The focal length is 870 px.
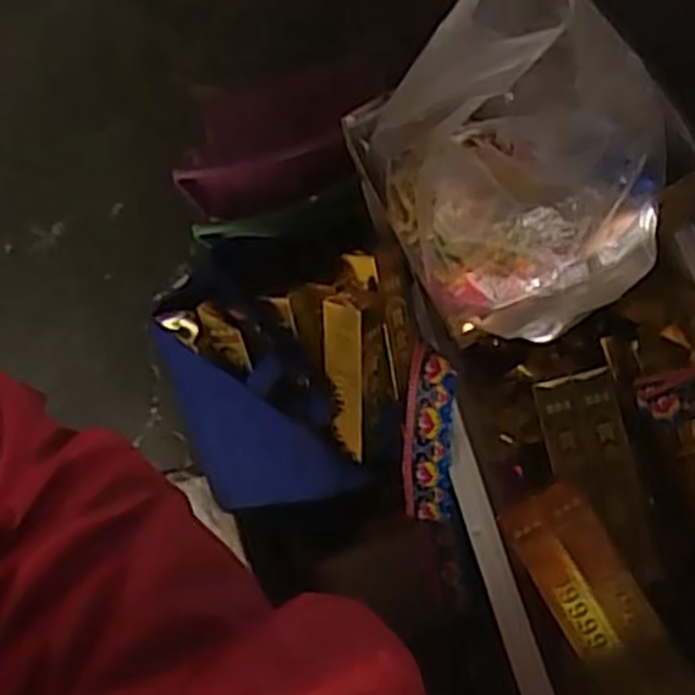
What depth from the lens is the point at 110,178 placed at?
1.815 metres

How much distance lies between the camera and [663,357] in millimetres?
884

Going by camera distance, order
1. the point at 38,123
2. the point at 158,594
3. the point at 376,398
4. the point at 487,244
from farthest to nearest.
1. the point at 38,123
2. the point at 376,398
3. the point at 487,244
4. the point at 158,594

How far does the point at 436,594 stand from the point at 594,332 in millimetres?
368

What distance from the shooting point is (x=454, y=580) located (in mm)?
1027

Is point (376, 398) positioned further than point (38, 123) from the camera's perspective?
No

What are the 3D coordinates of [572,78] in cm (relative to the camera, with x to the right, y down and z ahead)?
(21.5, -25.3, 80.6)

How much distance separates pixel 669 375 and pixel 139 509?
69.3 cm

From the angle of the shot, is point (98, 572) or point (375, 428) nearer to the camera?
point (98, 572)

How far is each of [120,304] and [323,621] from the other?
1.394 metres

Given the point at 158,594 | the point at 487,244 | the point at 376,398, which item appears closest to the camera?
the point at 158,594

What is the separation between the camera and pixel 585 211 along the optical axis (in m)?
0.717

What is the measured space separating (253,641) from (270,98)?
1.613 metres

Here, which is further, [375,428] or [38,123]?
[38,123]

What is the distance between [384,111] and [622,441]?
41.6 cm

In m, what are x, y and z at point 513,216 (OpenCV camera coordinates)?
(0.144, -0.110, 0.730)

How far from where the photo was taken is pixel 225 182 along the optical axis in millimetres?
1084

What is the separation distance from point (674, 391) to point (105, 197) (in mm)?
1251

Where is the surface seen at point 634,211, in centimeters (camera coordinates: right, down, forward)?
(26.2, -12.3, 76.0)

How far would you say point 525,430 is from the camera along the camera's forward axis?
988mm

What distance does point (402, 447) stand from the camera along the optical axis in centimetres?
89.4

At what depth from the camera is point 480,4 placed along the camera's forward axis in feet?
2.690

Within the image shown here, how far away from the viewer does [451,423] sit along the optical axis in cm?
87.3
